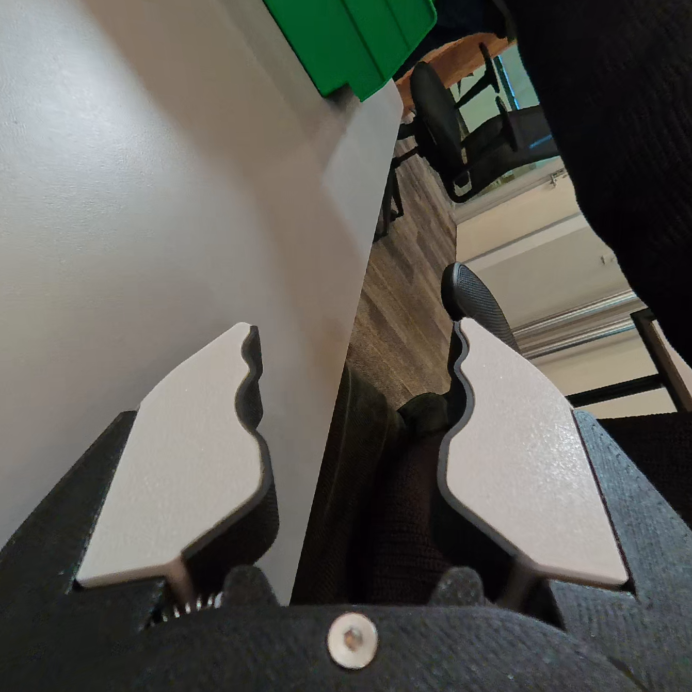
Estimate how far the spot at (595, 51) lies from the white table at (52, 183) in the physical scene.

33.3 cm

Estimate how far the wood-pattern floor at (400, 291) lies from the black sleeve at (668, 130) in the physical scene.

205.7 cm

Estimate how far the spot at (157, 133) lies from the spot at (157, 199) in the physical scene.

3.4 cm

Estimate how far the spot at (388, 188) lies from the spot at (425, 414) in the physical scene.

197.8 cm

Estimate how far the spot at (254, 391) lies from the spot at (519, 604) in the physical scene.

7.0 cm

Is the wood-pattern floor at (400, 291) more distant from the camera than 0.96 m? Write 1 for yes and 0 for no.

1

